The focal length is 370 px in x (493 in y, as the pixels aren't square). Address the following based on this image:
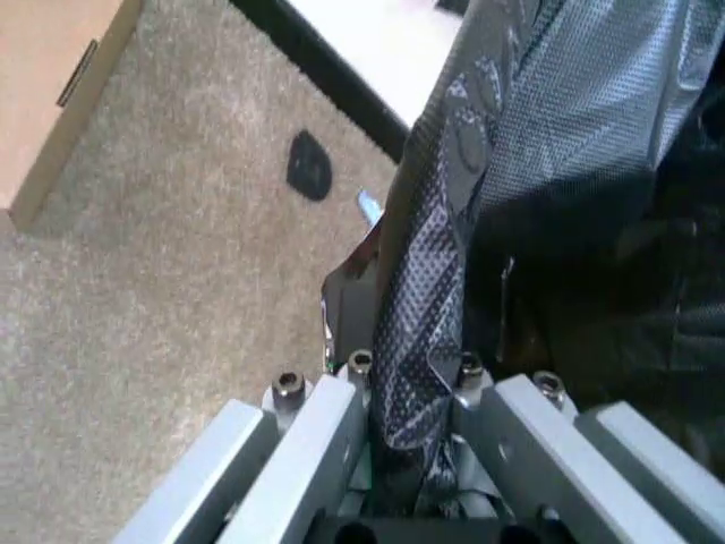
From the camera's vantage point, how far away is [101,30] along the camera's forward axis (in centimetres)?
27.8

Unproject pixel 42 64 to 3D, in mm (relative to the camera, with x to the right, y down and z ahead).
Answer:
(-222, -111, 253)

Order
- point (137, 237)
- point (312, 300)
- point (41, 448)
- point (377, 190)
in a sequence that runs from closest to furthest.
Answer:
point (41, 448), point (137, 237), point (312, 300), point (377, 190)

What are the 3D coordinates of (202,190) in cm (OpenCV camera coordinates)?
(-15.9, -6.3, 36.6)

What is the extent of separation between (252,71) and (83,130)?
0.17 meters

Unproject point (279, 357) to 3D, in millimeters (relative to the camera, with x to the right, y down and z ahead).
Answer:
(-88, 67, 396)

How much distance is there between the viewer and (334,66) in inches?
17.23

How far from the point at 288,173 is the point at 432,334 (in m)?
0.37

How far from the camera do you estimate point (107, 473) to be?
29.2 centimetres

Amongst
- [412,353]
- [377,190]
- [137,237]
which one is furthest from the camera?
[377,190]

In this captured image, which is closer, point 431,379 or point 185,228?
point 431,379

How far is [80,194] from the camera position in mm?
305

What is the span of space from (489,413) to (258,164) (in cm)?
37.1

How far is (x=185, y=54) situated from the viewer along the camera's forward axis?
14.64 inches

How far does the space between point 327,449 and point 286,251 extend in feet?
1.17

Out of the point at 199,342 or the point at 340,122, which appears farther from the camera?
the point at 340,122

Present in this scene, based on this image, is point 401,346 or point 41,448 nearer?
point 401,346

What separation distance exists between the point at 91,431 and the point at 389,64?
392mm

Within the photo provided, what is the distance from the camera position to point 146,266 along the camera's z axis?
0.33m

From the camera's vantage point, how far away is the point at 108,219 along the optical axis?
315 millimetres

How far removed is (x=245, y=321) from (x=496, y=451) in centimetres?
33.2

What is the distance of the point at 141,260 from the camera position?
32.7 cm

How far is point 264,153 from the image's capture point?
1.352ft
